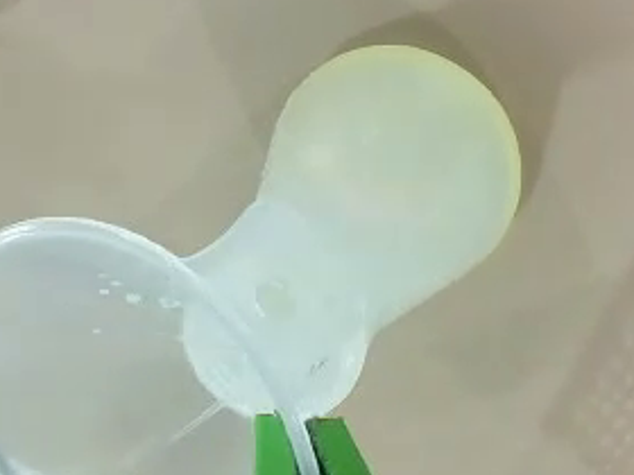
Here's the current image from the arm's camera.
<question>What's the distance from my viewpoint to the surface at (x=62, y=351)?
1. 8.5 cm 2. 17.7 cm 3. 12.3 cm 4. 25.6 cm</question>
<answer>2</answer>
<question>Give me the range from the camera to the surface at (x=429, y=421).
1. 39.6 cm 2. 8.4 cm 3. 3.8 cm 4. 18.2 cm</question>
<answer>1</answer>
<question>how far is it the surface at (x=626, y=263) to the surface at (x=272, y=78)
1. 35.5 cm 2. 8.5 cm 3. 17.3 cm 4. 72.5 cm</question>
<answer>3</answer>
<question>Which one is more distant from the lens: the surface at (x=193, y=220) or the surface at (x=175, y=353)?
1. the surface at (x=175, y=353) 2. the surface at (x=193, y=220)</question>
<answer>2</answer>
<question>Can you tell how far the surface at (x=626, y=263) is from the camera?
1. 33.8 cm 2. 50.3 cm 3. 22.8 cm</question>
<answer>1</answer>
<question>How far is the surface at (x=429, y=421) located from the surface at (x=175, y=353)?
1. 43.4 cm 2. 24.2 cm</question>
<answer>2</answer>
<question>Which sits closer to the camera, the surface at (x=272, y=78) or the surface at (x=573, y=12), in this frame?
1. the surface at (x=272, y=78) 2. the surface at (x=573, y=12)</question>
<answer>2</answer>
